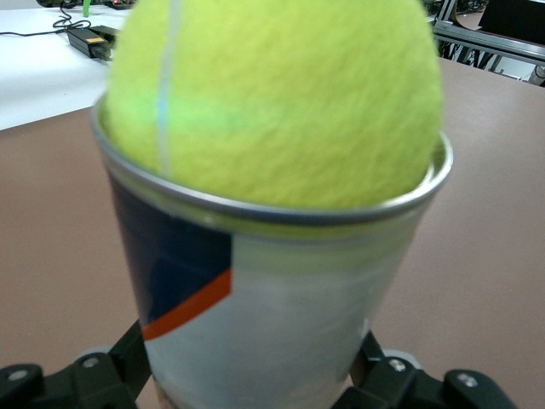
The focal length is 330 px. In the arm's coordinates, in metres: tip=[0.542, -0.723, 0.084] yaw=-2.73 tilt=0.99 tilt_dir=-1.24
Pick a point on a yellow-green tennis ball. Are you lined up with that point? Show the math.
Yellow-green tennis ball: pixel (278, 102)
Spot straight below the gripper: (245, 400)
Offset right in the picture ≈ -0.003 m
Offset up in the picture ≈ -0.028 m (measured parallel to the ground, though from here the point appears above the landing spot)
Picture right, in the arm's axes = (cos(yaw), sin(yaw)) = (cos(-2.73), sin(-2.73)) = (-0.916, -0.400)
Picture up, in the arm's axes = (-sin(yaw), cos(yaw)) = (0.400, -0.916)
Move = offset right × picture right + offset up × picture up = -0.003 × (-0.916, -0.400) + (-0.028) × (0.400, -0.916) = (-0.008, 0.027) m
Goal = tip + move = (0.542, -0.723) + (-0.008, 0.027) = (0.534, -0.696) m
Length of the move = √((-0.008)² + 0.027²) = 0.028 m
Lined up (within 0.02 m)? 0.028 ≥ 0.02, so no
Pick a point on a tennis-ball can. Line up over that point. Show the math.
Tennis-ball can: pixel (258, 297)
Spot straight below the gripper: (245, 400)
Offset right in the picture ≈ -0.004 m
Offset up in the picture ≈ -0.043 m (measured parallel to the ground, though from here the point appears above the landing spot)
Picture right, in the arm's axes = (cos(yaw), sin(yaw)) = (cos(-2.73), sin(-2.73)) = (-0.916, -0.400)
Picture up, in the arm's axes = (-sin(yaw), cos(yaw)) = (0.400, -0.916)
Move = offset right × picture right + offset up × picture up = -0.004 × (-0.916, -0.400) + (-0.043) × (0.400, -0.916) = (-0.014, 0.041) m
Goal = tip + move = (0.542, -0.723) + (-0.014, 0.041) = (0.528, -0.682) m
Length of the move = √((-0.014)² + 0.041²) = 0.043 m
Lined up already (within 0.02 m)? 0.043 ≥ 0.02, so no
